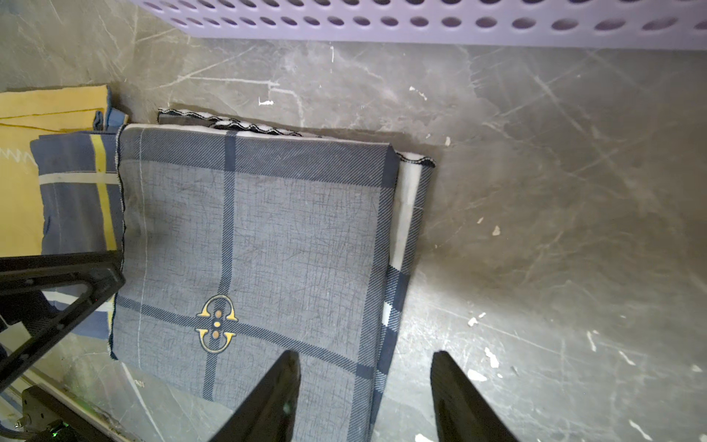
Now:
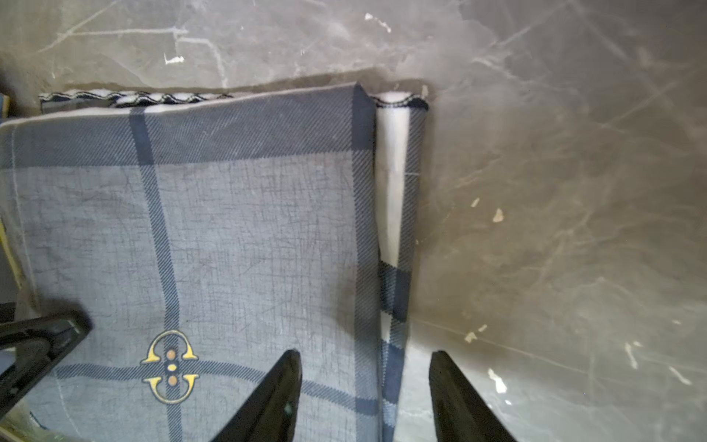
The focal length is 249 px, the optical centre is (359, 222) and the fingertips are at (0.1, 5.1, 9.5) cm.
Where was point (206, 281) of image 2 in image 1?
[256, 261]
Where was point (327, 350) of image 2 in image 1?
[340, 325]
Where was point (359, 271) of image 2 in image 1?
[373, 269]
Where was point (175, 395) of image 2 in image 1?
[215, 346]
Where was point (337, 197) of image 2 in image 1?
[366, 215]
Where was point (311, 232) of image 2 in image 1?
[343, 237]
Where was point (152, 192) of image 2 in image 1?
[229, 191]
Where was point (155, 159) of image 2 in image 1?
[237, 168]
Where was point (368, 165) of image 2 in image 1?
[390, 198]
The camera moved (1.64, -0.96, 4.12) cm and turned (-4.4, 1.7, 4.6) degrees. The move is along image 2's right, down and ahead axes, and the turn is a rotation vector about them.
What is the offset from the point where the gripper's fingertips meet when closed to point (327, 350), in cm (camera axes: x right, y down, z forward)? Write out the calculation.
Match in image 1: (340, 325)
Lens distortion: small
With the camera's turn undone = (340, 325) rotated by (4.4, -1.7, -4.6) degrees = (341, 305)
Disparity in y = 305 − 350 = -45 px
Pixels from centre = 305 − 222 = 83 px
Depth = (focal length × move down − pixels from centre × move ahead) ÷ disparity = (249 × (-0.96) − 83 × 4.12) ÷ (-45) = (-239.04 − 341.96) ÷ (-45) = -581 ÷ (-45) = 12.9 cm
Right of the camera ≈ -1.7 cm
Down from the camera ≈ 6.2 cm
From the fingertips = (right, down, depth) − fingertips = (-1.7, 6.2, 12.9) − (0.1, 5.1, 9.5) = (-1.8, 1.1, 3.4) cm
Would the fingertips close on that exact spot? no
